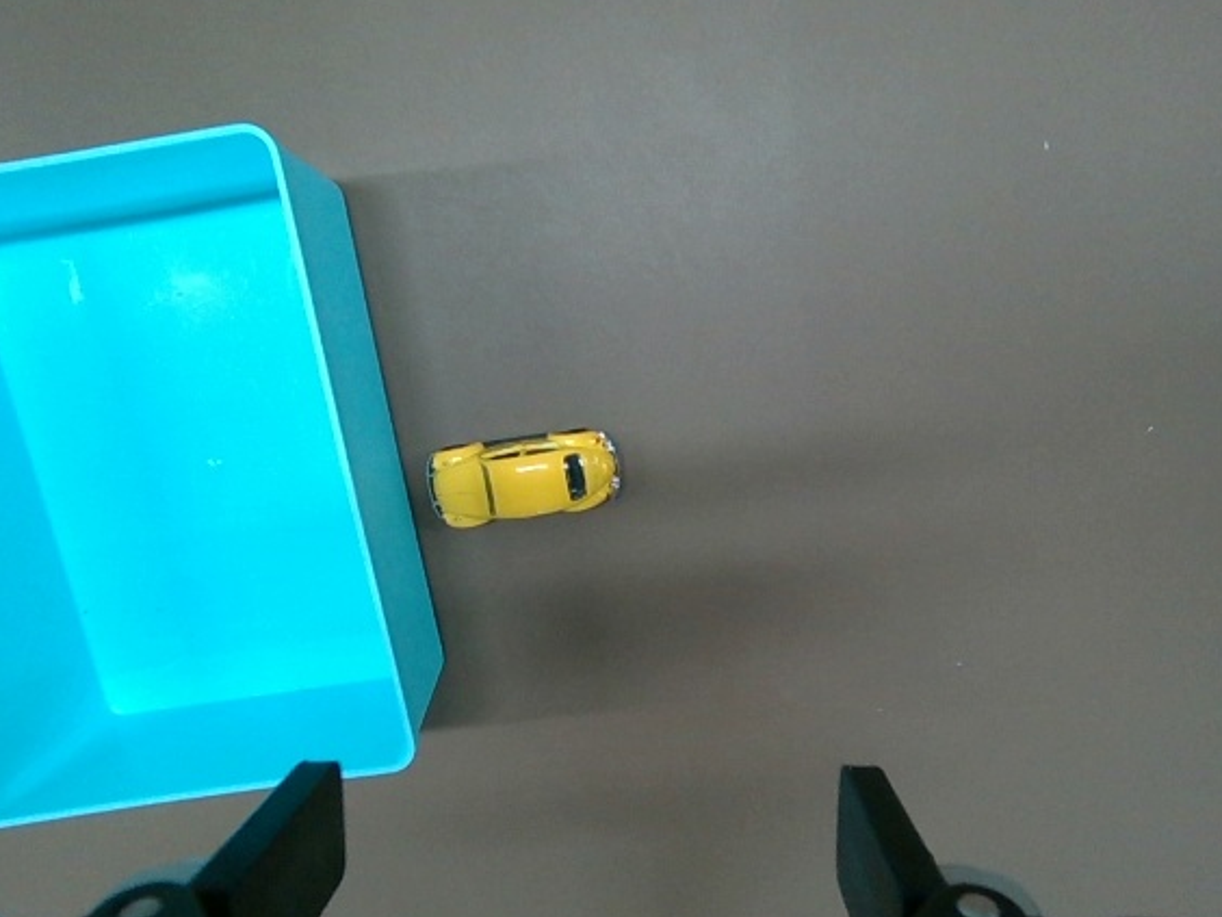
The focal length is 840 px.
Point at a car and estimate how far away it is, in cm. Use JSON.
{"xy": [523, 478], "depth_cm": 46.7}
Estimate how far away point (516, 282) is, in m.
0.480
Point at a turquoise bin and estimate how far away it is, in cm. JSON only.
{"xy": [191, 614], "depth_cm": 52.0}
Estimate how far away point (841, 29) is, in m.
0.450
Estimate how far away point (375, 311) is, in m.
0.484
